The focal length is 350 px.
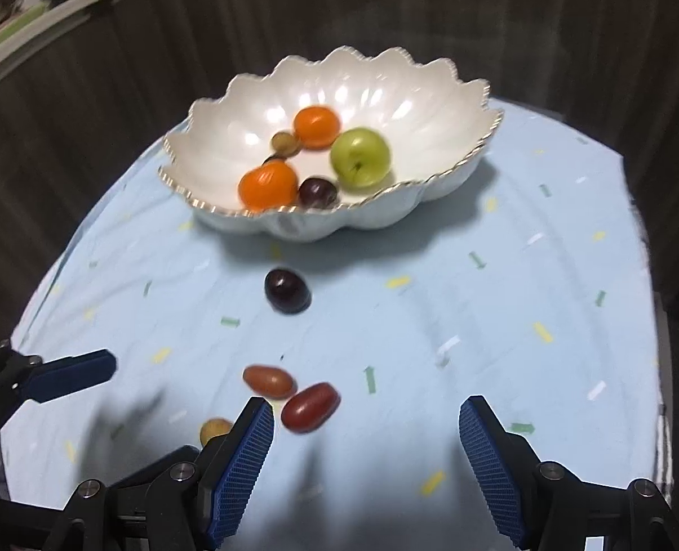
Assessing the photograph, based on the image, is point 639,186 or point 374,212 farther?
point 639,186

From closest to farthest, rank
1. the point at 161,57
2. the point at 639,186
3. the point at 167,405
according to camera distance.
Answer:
the point at 167,405 → the point at 639,186 → the point at 161,57

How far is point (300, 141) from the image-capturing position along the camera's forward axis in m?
0.32

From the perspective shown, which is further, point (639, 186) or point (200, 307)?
point (639, 186)

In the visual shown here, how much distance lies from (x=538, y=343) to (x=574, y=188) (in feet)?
0.55

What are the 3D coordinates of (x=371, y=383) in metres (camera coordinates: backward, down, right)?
(-0.185, 0.059, 0.017)

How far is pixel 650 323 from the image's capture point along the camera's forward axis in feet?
0.53

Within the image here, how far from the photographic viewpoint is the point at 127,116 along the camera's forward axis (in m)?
0.72

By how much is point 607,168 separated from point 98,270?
0.51 m

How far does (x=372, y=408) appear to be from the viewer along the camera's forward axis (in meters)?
0.18

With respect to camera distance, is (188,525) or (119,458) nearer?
(188,525)

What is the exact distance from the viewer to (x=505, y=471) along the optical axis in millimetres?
68

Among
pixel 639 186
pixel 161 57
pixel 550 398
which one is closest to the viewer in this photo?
pixel 550 398

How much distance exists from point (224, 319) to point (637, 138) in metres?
0.64

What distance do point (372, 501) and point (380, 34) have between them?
0.60 m

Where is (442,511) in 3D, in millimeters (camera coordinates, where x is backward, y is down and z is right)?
(-135, 114, 49)

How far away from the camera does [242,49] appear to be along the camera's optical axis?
560mm

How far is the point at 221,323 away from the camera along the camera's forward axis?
0.736 ft

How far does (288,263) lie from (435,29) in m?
0.45

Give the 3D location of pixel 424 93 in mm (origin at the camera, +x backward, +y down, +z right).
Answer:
(-311, -187, 82)

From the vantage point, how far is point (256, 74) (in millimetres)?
601

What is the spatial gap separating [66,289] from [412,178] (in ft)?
1.13

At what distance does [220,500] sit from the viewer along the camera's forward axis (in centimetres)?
6.6
